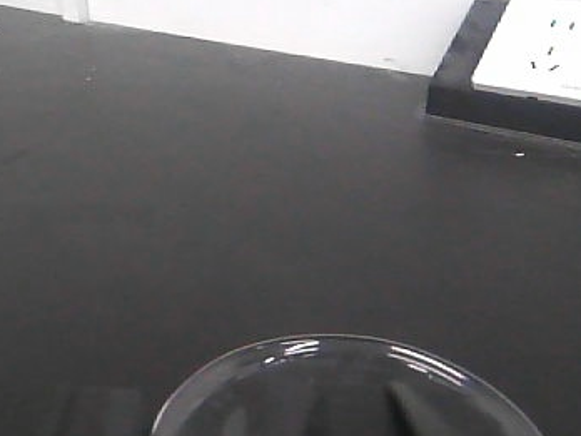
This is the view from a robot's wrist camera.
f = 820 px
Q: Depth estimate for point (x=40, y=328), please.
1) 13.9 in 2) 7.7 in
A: 1)
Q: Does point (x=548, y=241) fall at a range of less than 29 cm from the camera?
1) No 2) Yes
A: 1)
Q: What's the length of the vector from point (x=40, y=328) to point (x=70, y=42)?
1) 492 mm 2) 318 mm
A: 1)
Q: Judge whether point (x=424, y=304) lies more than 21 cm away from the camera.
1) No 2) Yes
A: 2)
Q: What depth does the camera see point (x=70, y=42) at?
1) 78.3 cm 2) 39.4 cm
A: 1)
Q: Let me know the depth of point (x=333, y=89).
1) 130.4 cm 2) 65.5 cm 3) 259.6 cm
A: 2)
